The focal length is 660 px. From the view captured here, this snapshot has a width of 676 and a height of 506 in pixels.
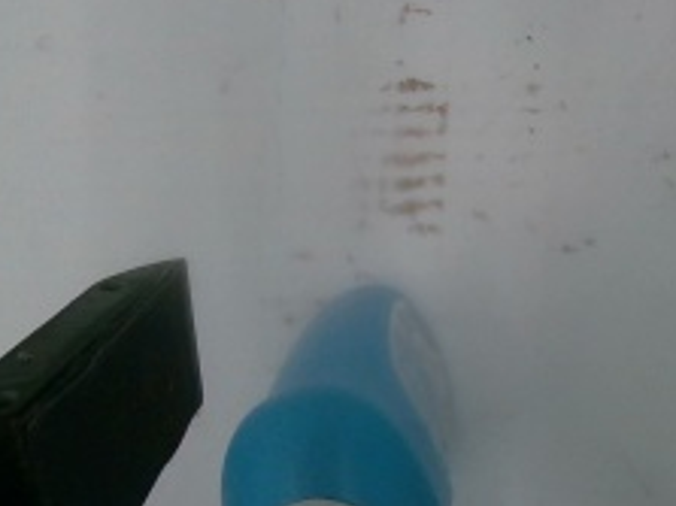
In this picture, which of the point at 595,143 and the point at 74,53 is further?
the point at 74,53

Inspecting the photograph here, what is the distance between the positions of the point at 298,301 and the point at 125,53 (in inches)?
5.44

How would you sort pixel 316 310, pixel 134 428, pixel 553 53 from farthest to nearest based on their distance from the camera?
pixel 316 310 > pixel 553 53 > pixel 134 428

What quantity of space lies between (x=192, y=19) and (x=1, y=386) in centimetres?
26.7

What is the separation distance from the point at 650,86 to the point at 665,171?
39 millimetres

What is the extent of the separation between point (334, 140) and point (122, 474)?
9.39 inches

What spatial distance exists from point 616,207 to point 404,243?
0.099 metres

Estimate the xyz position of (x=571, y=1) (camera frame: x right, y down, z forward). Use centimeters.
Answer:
(10.4, -11.2, 28.1)

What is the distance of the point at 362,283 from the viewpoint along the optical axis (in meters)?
0.310

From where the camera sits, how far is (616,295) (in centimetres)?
29.5

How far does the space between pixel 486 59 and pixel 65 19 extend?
192 mm

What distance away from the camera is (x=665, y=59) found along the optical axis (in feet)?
0.914

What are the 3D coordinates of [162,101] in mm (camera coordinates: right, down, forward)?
(-79, -70, 312)

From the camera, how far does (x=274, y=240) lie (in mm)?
313

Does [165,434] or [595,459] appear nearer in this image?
[165,434]

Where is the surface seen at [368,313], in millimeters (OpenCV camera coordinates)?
(13, 24, 266)

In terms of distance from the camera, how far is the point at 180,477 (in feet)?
1.096

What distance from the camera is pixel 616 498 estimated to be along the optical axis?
1.009ft

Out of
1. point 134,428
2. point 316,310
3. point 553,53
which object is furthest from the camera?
point 316,310

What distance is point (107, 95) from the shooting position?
1.033 feet

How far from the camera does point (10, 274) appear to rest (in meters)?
0.333

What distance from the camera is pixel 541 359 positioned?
0.304 metres
